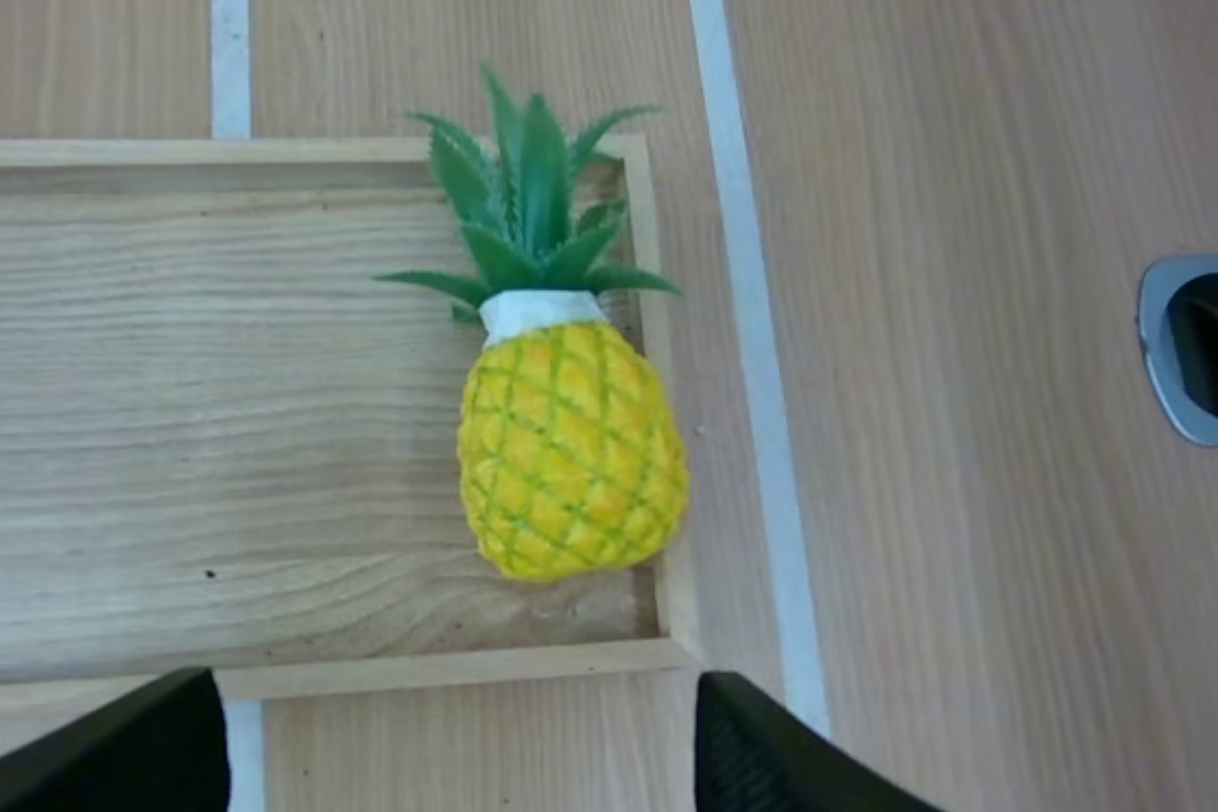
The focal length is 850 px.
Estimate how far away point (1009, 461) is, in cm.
27.6
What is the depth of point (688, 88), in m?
0.289
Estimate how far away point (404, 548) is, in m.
0.244
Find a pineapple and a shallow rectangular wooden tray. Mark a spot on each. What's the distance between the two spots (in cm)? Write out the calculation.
Pineapple: pixel (572, 455), depth: about 19.4 cm
Shallow rectangular wooden tray: pixel (153, 428), depth: about 24.3 cm
Gap in the image plane: about 12.0 cm
Depth gap = 24.3 - 19.4 = 4.9 cm
Total distance = sqrt(gap in the image plane^2 + depth gap^2) = sqrt(12.0^2 + 4.9^2) = 13.0 cm
